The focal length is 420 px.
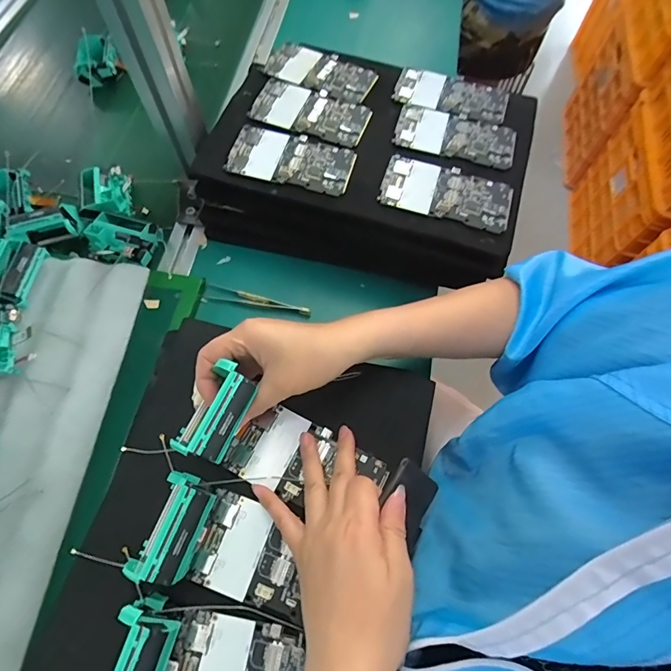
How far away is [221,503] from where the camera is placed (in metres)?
0.331

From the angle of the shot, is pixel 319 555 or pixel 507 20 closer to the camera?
pixel 319 555

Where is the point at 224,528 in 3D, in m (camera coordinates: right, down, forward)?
(-0.087, 0.151, 0.325)

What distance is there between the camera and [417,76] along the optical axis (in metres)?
0.485

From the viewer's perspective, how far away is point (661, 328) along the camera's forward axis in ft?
0.788

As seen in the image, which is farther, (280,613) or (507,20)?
(507,20)

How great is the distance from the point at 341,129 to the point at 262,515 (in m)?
0.393

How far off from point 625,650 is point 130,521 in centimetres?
32.9

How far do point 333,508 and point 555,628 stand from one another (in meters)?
0.146

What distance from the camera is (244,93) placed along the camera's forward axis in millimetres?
474

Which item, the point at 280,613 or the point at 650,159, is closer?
the point at 280,613

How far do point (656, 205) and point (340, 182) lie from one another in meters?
0.839

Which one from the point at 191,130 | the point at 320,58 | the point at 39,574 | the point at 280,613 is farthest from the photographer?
the point at 320,58

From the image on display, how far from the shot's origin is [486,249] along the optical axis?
40.1 centimetres

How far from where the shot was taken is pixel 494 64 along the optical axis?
1.002 metres

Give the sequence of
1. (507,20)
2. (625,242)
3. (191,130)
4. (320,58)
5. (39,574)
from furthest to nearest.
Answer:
(625,242) → (507,20) → (320,58) → (191,130) → (39,574)

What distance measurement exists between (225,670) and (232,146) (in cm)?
45.9

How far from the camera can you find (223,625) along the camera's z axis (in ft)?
0.980

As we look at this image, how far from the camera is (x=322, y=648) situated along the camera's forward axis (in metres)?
0.244

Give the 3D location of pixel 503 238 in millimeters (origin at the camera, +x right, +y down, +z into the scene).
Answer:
(164, -95, 404)

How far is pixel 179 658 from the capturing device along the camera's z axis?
0.290 m

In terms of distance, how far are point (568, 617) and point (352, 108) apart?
0.481 m

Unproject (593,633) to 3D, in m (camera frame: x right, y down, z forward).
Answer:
(0.109, 0.127, 0.176)
